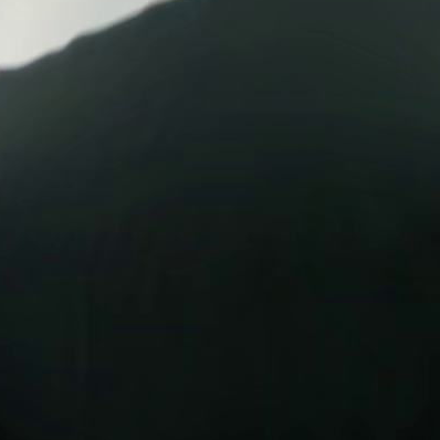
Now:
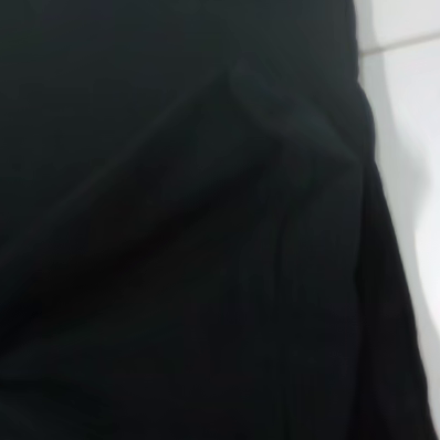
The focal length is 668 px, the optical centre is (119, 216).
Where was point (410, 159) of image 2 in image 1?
out of view
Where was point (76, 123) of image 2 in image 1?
[281, 123]
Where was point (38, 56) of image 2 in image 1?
[252, 66]
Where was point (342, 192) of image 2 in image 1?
out of view
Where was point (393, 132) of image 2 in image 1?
out of view
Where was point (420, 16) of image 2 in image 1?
out of view
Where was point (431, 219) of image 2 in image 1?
out of view
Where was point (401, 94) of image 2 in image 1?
out of view
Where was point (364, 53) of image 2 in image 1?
out of view
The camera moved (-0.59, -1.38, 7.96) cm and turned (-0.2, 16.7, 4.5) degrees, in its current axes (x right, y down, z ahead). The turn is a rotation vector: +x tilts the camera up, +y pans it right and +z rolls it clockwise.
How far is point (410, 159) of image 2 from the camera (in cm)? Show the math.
Same point in image 1: out of view, so can't triangulate
Depth by eye ≈ 26.8 cm
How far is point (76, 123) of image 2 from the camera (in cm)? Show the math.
Same point in image 1: (281, 123)
Lens distortion: small
Without the rotation = (281, 123) rotated by (0.2, -16.7, -4.5) degrees = (76, 118)
Parallax in y = 118 - 123 = -5 px, too small to triangulate
Depth by eye ≈ 35.5 cm
